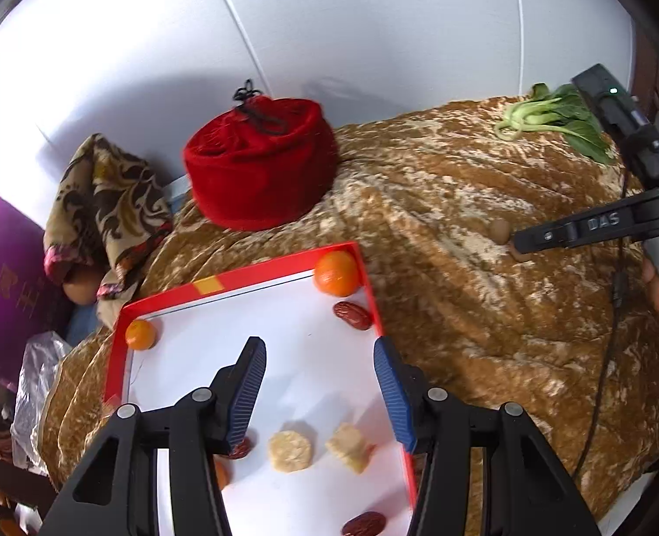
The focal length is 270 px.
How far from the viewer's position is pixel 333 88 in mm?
300

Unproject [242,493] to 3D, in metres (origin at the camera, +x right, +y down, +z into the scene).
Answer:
(-0.060, 0.159, 0.133)

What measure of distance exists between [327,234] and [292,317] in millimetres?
83

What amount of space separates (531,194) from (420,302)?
17.2cm

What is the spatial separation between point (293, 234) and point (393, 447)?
198 mm

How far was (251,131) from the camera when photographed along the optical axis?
225mm

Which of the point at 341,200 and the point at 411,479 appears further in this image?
the point at 341,200

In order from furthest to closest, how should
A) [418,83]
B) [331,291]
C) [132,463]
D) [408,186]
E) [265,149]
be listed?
[418,83] → [408,186] → [265,149] → [331,291] → [132,463]

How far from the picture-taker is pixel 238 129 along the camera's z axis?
0.227 meters

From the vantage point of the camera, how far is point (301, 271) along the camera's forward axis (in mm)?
225

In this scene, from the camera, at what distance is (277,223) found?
26.2 centimetres

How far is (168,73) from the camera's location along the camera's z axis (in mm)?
234

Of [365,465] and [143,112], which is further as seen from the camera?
[143,112]

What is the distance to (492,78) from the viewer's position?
0.898ft

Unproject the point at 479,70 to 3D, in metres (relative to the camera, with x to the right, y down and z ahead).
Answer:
(0.222, -0.288, 0.267)

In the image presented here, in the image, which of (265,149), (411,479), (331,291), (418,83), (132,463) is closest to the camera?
(132,463)

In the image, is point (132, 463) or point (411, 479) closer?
point (132, 463)

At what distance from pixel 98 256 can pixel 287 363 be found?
295 millimetres

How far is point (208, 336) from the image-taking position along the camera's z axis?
0.215m

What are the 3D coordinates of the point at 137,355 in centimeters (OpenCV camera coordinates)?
(-20.1, 9.2, 21.9)

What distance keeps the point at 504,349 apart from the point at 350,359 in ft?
0.376

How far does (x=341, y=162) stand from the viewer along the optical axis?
30.4 cm

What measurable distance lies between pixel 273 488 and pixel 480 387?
0.505 ft
